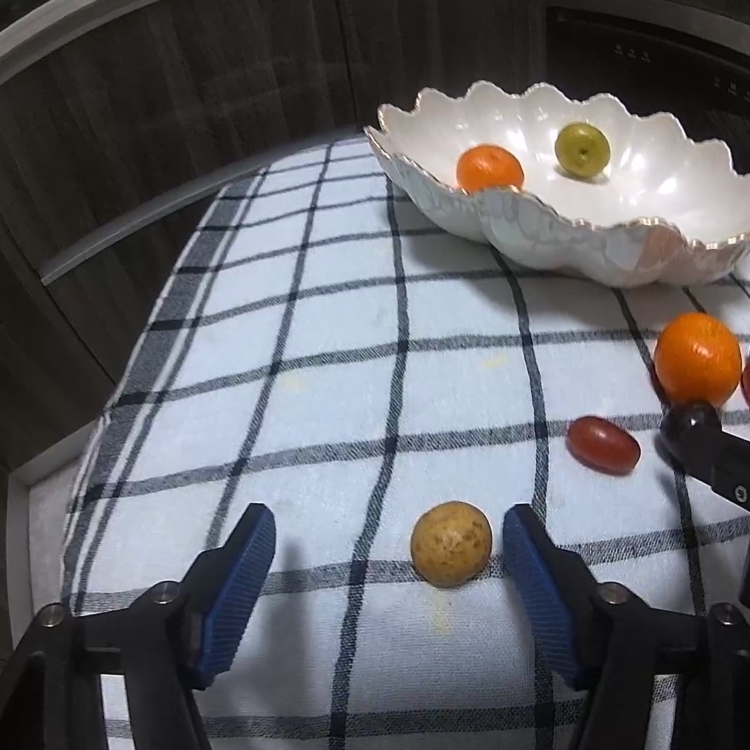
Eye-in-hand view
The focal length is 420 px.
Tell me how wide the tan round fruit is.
The tan round fruit: about 2.5 cm.

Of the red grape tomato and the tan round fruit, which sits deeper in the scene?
I'd go with the red grape tomato.

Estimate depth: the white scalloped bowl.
Maybe 16.5 cm.

